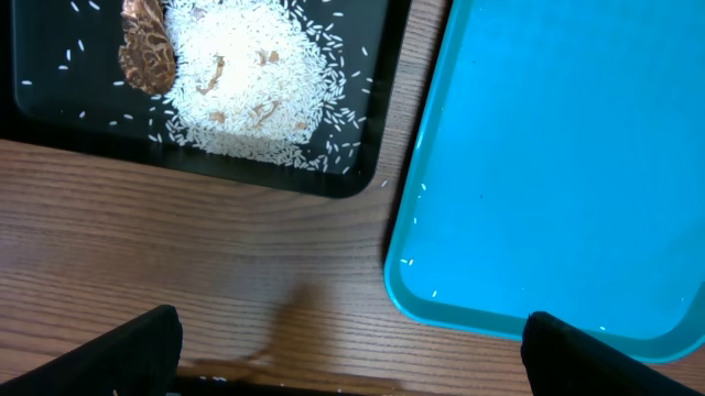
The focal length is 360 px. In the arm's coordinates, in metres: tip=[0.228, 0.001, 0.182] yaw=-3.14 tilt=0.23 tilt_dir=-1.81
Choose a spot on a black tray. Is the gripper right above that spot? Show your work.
Black tray: at (47, 26)
Spot straight below the gripper: (339, 193)
Error right in the picture ≈ -0.199 m
Error up in the picture ≈ 0.112 m
Picture right, in the arm's axes = (cos(yaw), sin(yaw)) = (cos(-3.14), sin(-3.14)) = (-1.000, -0.002)
Picture up, in the arm's axes = (-sin(yaw), cos(yaw)) = (0.002, -1.000)
Move = error right · picture right + error up · picture up = -0.199 · (-1.000, -0.002) + 0.112 · (0.002, -1.000) = (0.199, -0.112) m
Goal = tip + move = (0.228, 0.001) + (0.199, -0.112) = (0.427, -0.111) m
Length of the move = √(0.199² + (-0.112)²) = 0.228 m
Lined up (within 0.02 m)? 0.228 ≥ 0.02, so no
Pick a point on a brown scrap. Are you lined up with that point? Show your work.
Brown scrap: at (221, 62)
Spot straight below the gripper: (339, 193)
Error right in the picture ≈ -0.082 m
Error up in the picture ≈ 0.090 m
Picture right, in the arm's axes = (cos(yaw), sin(yaw)) = (cos(-3.14), sin(-3.14)) = (-1.000, -0.002)
Picture up, in the arm's axes = (-sin(yaw), cos(yaw)) = (0.002, -1.000)
Move = error right · picture right + error up · picture up = -0.082 · (-1.000, -0.002) + 0.090 · (0.002, -1.000) = (0.082, -0.090) m
Goal = tip + move = (0.228, 0.001) + (0.082, -0.090) = (0.310, -0.089) m
Length of the move = √(0.082² + (-0.090)²) = 0.122 m
Lined up (within 0.02 m)? 0.122 ≥ 0.02, so no
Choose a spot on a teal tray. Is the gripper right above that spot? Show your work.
Teal tray: at (552, 219)
Spot straight below the gripper: (339, 193)
Error right in the picture ≈ 0.177 m
Error up in the picture ≈ -0.027 m
Picture right, in the arm's axes = (cos(yaw), sin(yaw)) = (cos(-3.14), sin(-3.14)) = (-1.000, -0.002)
Picture up, in the arm's axes = (-sin(yaw), cos(yaw)) = (0.002, -1.000)
Move = error right · picture right + error up · picture up = 0.177 · (-1.000, -0.002) + (-0.027) · (0.002, -1.000) = (-0.177, 0.027) m
Goal = tip + move = (0.228, 0.001) + (-0.177, 0.027) = (0.051, 0.028) m
Length of the move = √((-0.177)² + 0.027²) = 0.179 m
Lined up (within 0.02 m)? 0.179 ≥ 0.02, so no
